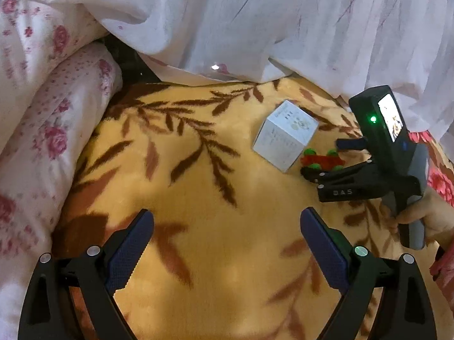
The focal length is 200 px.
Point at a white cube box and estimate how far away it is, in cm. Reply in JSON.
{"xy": [287, 130], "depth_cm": 22.0}
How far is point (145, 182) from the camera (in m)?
0.208
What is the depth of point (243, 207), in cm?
20.6
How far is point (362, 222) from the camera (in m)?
0.203
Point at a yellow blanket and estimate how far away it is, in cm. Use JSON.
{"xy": [227, 284], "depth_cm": 15.3}
